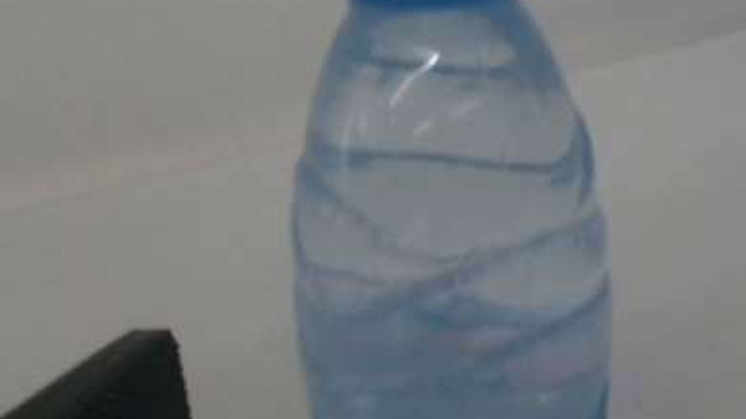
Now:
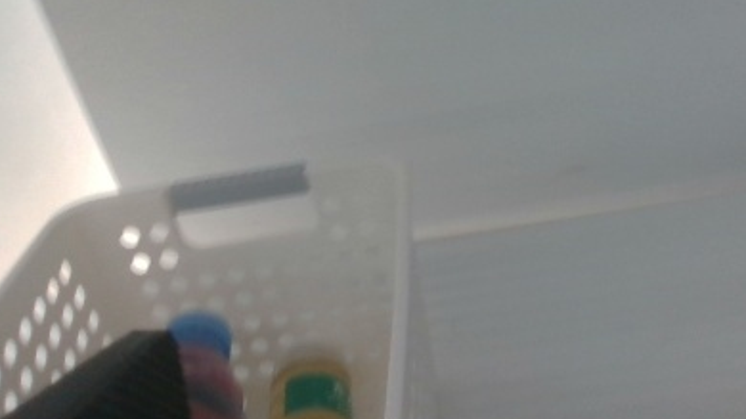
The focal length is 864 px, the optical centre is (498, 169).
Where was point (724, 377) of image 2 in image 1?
out of view
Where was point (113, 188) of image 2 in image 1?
out of view
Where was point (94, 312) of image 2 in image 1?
out of view
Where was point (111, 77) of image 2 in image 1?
out of view
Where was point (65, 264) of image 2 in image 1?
out of view
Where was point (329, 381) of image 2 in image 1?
out of view
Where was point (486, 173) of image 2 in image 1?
out of view
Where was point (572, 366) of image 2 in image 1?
out of view
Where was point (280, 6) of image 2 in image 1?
out of view
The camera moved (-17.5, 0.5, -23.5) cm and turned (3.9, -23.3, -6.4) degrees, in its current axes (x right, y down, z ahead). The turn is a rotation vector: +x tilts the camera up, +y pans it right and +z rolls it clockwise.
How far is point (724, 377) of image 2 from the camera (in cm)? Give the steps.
In image 1: out of view, so can't triangulate
Estimated depth: about 47.7 cm
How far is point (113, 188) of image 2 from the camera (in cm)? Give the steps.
In image 1: out of view, so can't triangulate
Estimated depth: about 63.5 cm
